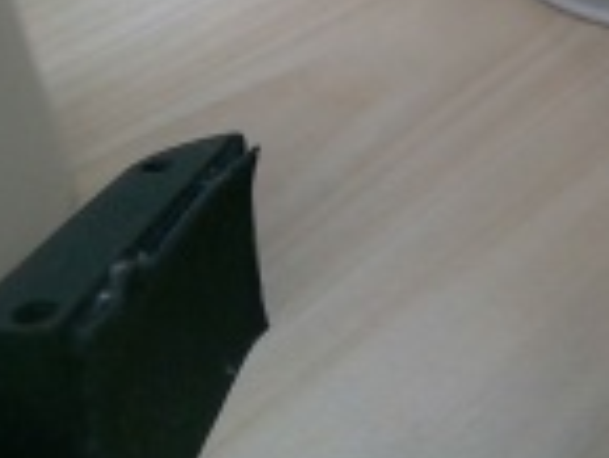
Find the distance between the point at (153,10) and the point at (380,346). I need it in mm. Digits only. 112
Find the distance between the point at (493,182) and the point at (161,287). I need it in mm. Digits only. 133
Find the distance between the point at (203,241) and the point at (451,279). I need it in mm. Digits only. 110
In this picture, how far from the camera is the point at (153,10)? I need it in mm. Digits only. 245
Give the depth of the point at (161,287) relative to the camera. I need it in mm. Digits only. 82
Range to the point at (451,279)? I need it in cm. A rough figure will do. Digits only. 19
